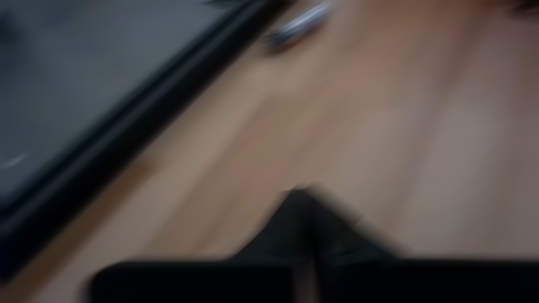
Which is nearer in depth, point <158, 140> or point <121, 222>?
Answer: Point <121, 222>
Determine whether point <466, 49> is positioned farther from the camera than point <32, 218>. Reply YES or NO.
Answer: YES
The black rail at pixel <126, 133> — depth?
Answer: 5.7 inches
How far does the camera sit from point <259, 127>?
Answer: 6.0 inches
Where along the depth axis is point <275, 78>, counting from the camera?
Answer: 6.8 inches
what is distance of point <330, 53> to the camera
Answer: 7.1 inches
